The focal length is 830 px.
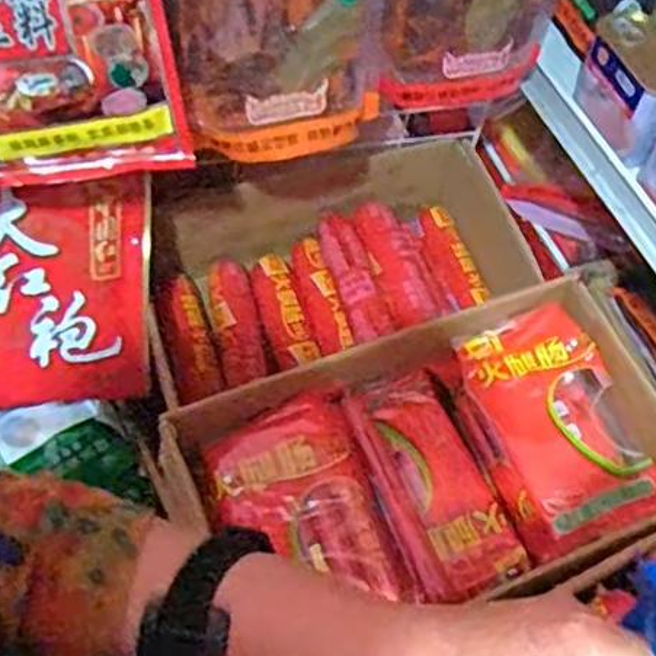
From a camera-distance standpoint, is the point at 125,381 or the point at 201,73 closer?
the point at 201,73

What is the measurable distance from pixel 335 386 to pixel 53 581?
1.103 feet

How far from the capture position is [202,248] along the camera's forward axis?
801 millimetres

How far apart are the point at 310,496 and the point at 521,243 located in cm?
41.8

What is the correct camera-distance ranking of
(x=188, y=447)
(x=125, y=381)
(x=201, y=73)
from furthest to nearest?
(x=125, y=381) → (x=188, y=447) → (x=201, y=73)

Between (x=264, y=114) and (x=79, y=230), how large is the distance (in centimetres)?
18.3

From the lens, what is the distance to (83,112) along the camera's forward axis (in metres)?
0.505

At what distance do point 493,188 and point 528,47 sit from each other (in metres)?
0.204

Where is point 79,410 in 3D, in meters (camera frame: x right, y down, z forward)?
(-0.266, 0.087, 0.920)

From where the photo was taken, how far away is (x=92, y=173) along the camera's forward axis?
54.2cm

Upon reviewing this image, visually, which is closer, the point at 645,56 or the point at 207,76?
the point at 207,76

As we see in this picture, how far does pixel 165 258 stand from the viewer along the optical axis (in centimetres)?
78.9

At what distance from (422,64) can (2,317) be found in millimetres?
385

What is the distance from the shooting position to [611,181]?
2.306ft

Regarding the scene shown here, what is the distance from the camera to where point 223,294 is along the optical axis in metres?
0.802

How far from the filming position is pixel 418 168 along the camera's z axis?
2.698 ft

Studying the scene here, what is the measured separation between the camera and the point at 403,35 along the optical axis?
0.620 m

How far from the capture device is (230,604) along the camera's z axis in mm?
322

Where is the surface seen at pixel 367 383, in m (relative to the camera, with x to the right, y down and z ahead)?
(0.031, 0.042, 0.653)

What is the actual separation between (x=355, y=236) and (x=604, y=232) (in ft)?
0.867

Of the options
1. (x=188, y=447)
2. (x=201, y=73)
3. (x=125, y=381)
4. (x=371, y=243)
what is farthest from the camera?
(x=371, y=243)

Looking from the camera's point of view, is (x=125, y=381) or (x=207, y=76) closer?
(x=207, y=76)

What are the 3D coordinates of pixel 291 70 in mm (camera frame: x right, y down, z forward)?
(-26, -180, 572)
